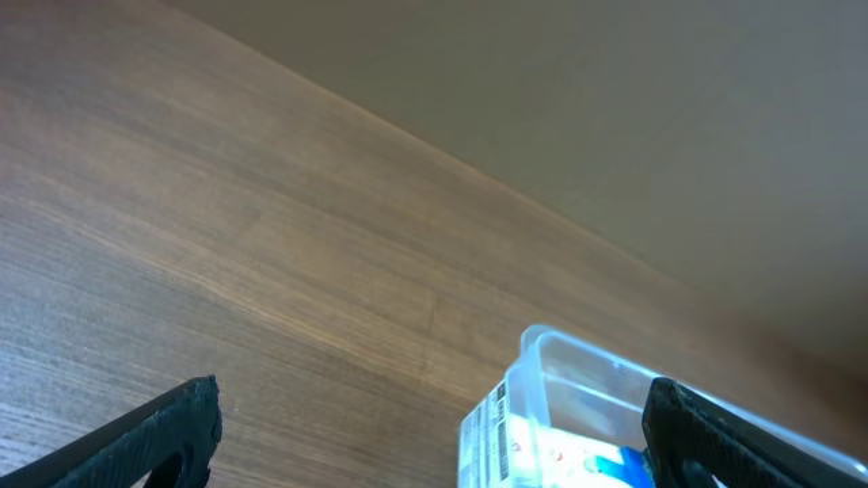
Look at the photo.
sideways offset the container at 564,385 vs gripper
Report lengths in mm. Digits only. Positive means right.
+85
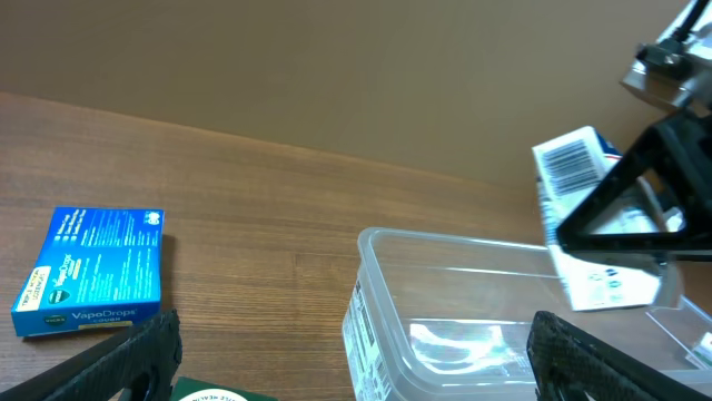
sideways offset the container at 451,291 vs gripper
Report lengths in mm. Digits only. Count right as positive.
+89
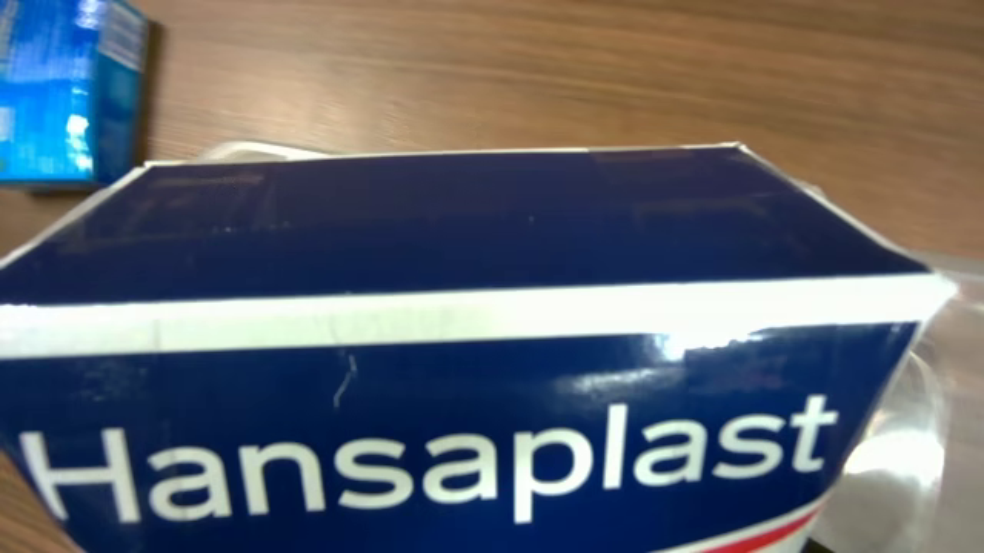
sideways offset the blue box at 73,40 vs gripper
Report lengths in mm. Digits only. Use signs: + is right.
-235
